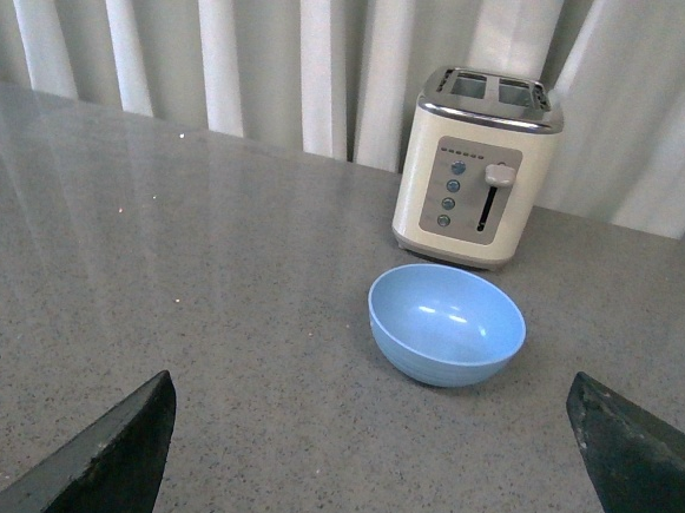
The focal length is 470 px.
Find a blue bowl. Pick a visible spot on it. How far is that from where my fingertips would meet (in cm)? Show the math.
Where the fingertips would meet: at (364, 389), depth ≈ 10.2 cm
Blue bowl: at (445, 324), depth ≈ 46.5 cm
Forward = object depth - fingertip depth = 46.5 - 10.2 = 36.3 cm
Right of the fingertips ≈ 11.2 cm
Down from the fingertips ≈ 1.3 cm
Straight-line distance = √(forward² + right² + down²) = √(36.3² + 11.2² + 1.3²) = 38.0 cm
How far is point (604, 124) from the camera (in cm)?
66.8
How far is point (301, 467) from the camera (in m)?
0.339
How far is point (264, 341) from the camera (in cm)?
44.5
